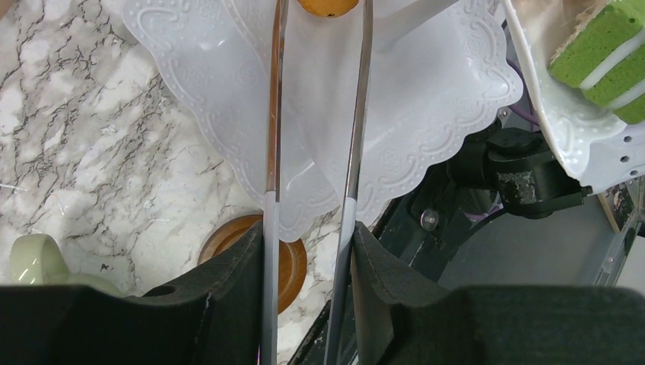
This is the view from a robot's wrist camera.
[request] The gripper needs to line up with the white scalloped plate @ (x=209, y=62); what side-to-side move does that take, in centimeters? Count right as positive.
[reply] -9.5
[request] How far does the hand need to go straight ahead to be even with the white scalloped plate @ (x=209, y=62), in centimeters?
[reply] 19.2
